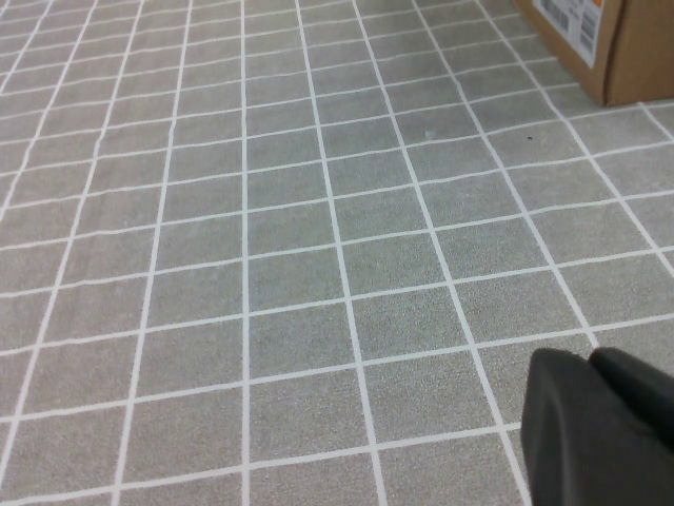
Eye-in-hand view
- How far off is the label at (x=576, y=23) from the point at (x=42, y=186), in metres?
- about 0.339m
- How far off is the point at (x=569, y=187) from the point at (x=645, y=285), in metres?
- about 0.075m
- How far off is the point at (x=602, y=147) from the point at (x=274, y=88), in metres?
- about 0.222m
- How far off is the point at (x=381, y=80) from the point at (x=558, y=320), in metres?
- about 0.238m
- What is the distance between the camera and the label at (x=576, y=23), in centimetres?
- about 39.2cm
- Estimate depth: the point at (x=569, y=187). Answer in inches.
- about 13.2in
